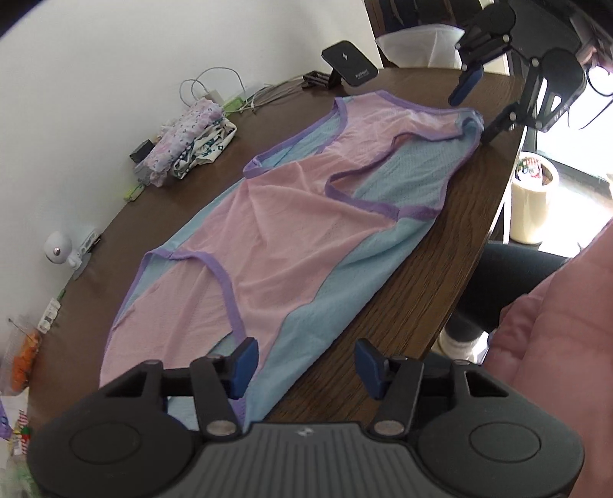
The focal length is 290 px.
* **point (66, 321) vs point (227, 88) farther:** point (227, 88)
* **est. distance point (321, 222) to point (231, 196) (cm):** 14.6
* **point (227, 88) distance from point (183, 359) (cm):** 82.3
